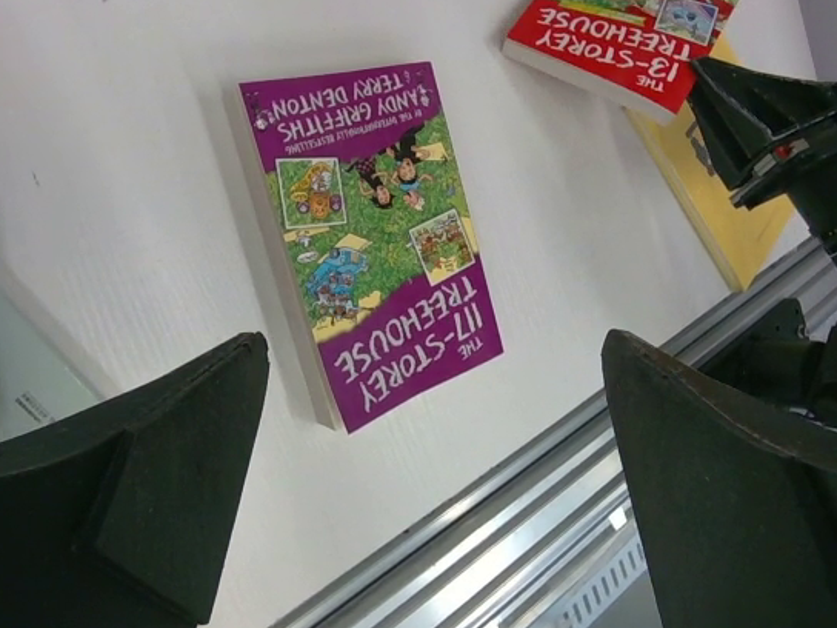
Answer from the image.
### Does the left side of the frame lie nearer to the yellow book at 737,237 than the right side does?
no

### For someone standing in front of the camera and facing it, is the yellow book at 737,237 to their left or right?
left

